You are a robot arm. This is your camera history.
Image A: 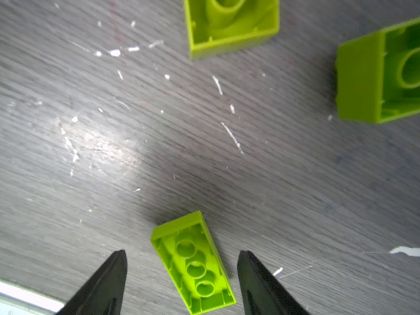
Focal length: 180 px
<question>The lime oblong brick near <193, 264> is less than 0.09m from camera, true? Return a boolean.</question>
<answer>False</answer>
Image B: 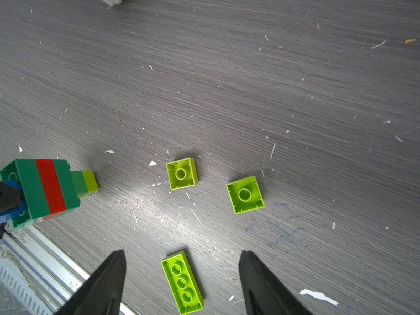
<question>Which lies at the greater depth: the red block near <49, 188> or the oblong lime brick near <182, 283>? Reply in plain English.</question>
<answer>It would be the oblong lime brick.</answer>
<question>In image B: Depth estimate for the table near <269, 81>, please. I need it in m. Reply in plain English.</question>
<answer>0.218m or so.</answer>
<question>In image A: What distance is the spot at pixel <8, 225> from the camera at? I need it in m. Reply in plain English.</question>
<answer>It's roughly 0.096m from the lens.</answer>
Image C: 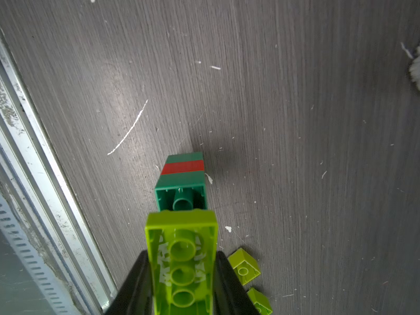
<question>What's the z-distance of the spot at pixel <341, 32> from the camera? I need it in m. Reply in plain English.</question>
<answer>0.178m.</answer>
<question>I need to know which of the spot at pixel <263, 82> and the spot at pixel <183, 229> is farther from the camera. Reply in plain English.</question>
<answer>It would be the spot at pixel <263, 82>.</answer>
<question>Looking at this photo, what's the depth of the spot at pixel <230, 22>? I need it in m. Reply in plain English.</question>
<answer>It's about 0.166m away.</answer>
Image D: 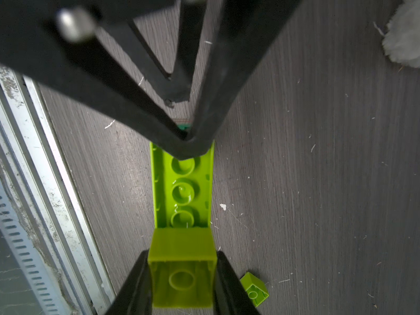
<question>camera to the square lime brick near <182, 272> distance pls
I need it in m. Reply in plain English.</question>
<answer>Close to 0.086m.</answer>
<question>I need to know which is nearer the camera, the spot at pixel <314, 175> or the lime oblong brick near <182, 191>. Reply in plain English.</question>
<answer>The lime oblong brick near <182, 191> is closest.</answer>
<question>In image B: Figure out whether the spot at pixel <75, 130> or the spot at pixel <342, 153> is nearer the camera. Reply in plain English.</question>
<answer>The nearer one is the spot at pixel <342, 153>.</answer>
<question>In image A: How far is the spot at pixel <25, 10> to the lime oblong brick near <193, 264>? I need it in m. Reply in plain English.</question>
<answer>They're about 0.150m apart.</answer>
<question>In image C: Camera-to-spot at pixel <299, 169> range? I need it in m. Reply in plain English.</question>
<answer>Its depth is about 0.220m.</answer>
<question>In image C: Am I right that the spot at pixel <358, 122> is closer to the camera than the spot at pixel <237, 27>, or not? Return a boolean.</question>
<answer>False</answer>
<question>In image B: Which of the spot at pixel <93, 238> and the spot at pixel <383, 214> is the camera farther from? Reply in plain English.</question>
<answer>The more distant is the spot at pixel <93, 238>.</answer>
